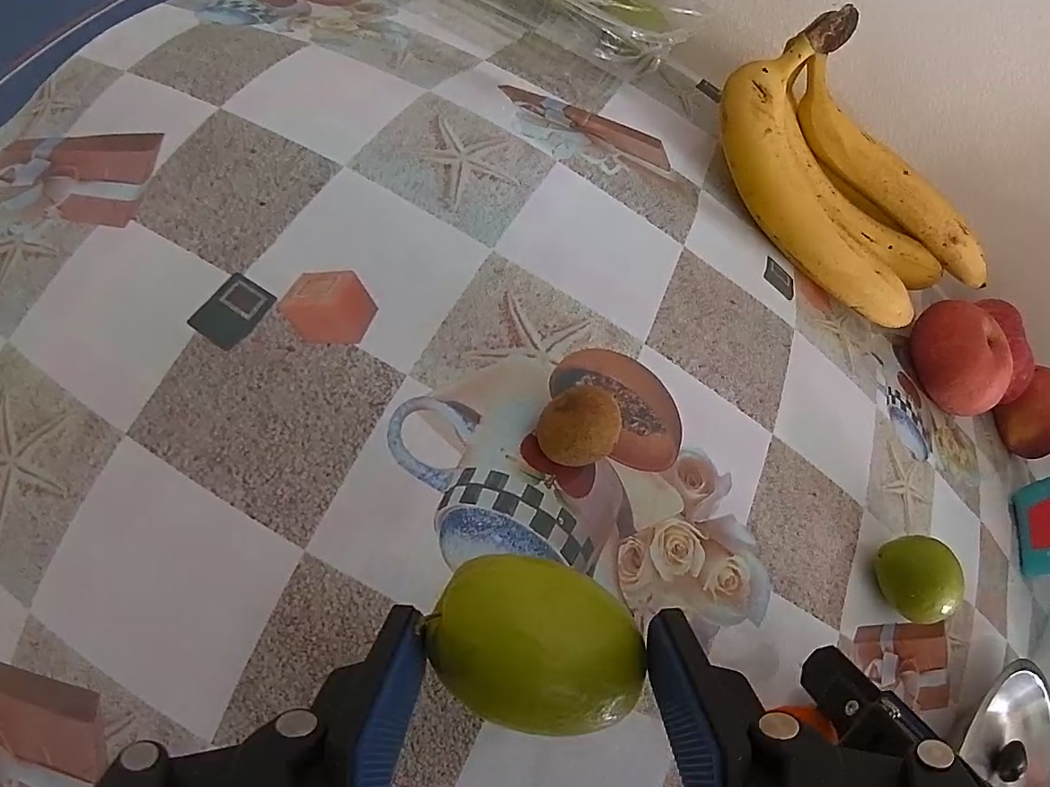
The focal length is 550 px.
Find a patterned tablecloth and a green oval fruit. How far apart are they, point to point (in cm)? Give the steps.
Patterned tablecloth: at (163, 524), depth ≈ 12.7 cm
Green oval fruit: at (537, 658), depth ≈ 10.3 cm
Gap across the image ≈ 10.4 cm
Depth gap = 12.7 − 10.3 = 2.4 cm
Total distance = √(gap across the image² + depth gap²) = √(10.4² + 2.4²) = 10.7 cm
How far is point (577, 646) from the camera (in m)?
0.106
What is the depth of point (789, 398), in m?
0.220
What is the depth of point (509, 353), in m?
0.179
